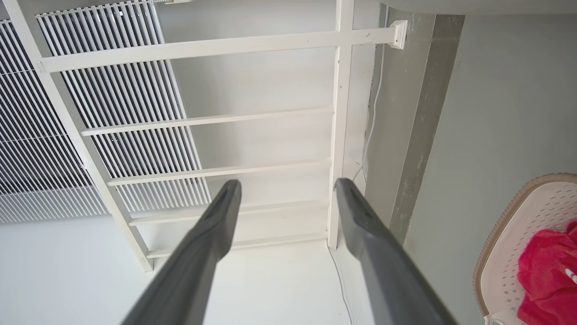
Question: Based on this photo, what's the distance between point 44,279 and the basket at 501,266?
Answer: 165.5 centimeters

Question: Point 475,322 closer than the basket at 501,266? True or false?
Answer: false

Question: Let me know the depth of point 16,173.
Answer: 96.9 centimeters

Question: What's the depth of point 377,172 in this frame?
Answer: 92.3 centimeters

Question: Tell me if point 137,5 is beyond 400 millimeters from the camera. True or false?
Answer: true

